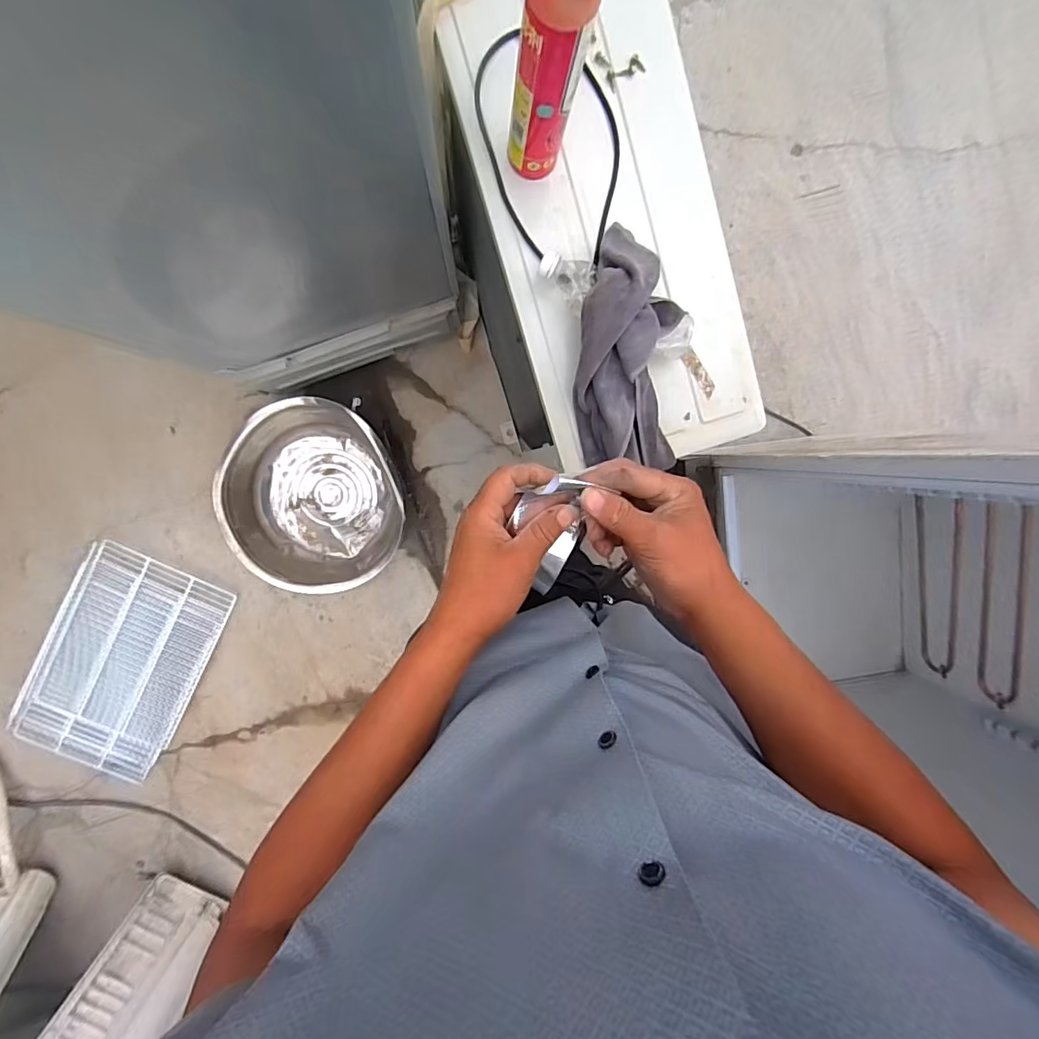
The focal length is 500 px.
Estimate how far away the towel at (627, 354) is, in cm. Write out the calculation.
Edges: (614, 221), (599, 464)
Physical size ≈ 31.5 cm
Size in the image = √((614 − 599)² + (464 − 221)²) = 243 px
Distance from the camera = focal length × physical size ÷ size in the image = 500 × 31.5 ÷ 243 = 64.8 cm
